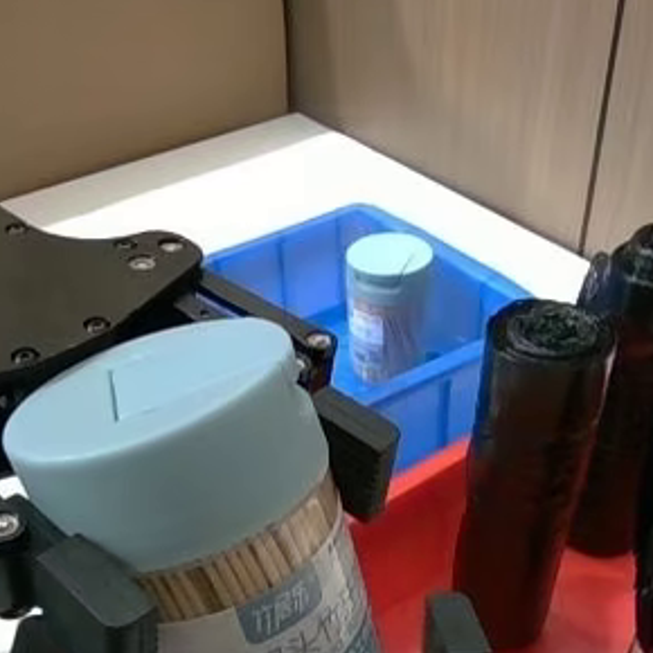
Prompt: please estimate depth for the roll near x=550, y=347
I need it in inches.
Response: 11.6 inches

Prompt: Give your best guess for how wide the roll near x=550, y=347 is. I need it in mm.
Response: 40 millimeters

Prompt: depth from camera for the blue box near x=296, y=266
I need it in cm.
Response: 58.5 centimeters

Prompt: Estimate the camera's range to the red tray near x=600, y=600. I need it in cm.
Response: 40.8 centimeters

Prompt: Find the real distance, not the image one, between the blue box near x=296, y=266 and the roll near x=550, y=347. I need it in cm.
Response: 30.3 centimeters

